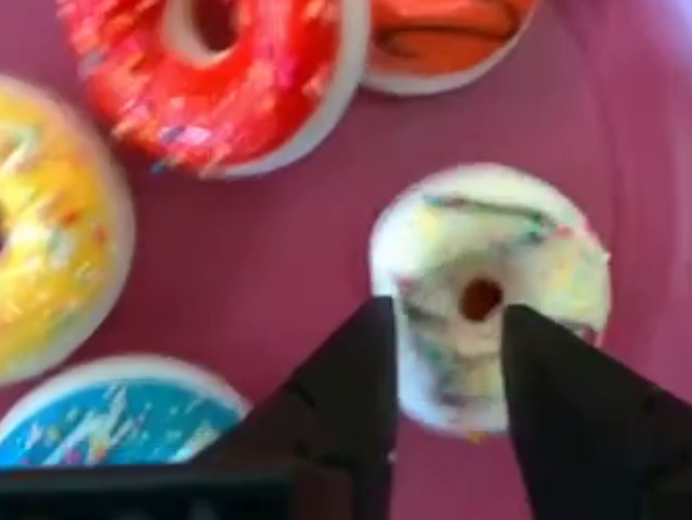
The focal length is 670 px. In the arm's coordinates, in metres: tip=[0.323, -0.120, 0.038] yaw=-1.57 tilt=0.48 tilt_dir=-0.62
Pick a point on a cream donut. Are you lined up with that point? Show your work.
Cream donut: pixel (485, 284)
Where the gripper would land: (440, 323)
Gap right in the image ≈ 0.009 m
Gap up in the image ≈ 0.006 m
Image right, in the arm's axes = (cos(yaw), sin(yaw)) = (cos(-1.57), sin(-1.57)) = (0.001, -1.000)
Image up, in the arm's axes = (-sin(yaw), cos(yaw)) = (1.000, 0.001)
Move = gap right × image right + gap up × image up = 0.009 × (0.001, -1.000) + 0.006 × (1.000, 0.001) = (0.006, -0.009) m
New position = tip + move = (0.323, -0.120) + (0.006, -0.009) = (0.329, -0.129) m
Length of the move = √(0.006² + (-0.009)²) = 0.011 m
Lined up (within 0.02 m)? 0.011 < 0.02, so yes
